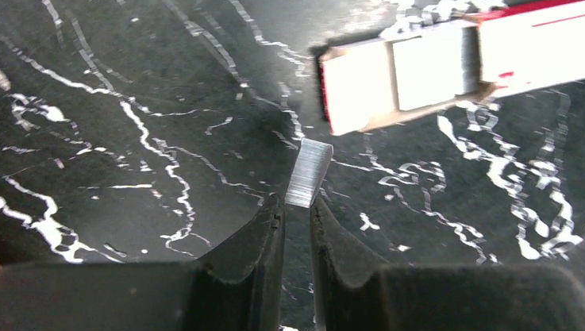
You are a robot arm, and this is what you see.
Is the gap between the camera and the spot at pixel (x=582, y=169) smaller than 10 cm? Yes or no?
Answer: no
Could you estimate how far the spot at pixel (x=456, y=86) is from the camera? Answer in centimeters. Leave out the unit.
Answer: 15.5
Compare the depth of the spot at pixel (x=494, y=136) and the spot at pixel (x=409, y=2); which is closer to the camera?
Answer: spot at pixel (x=409, y=2)
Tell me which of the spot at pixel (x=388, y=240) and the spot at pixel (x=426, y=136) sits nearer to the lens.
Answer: spot at pixel (x=426, y=136)
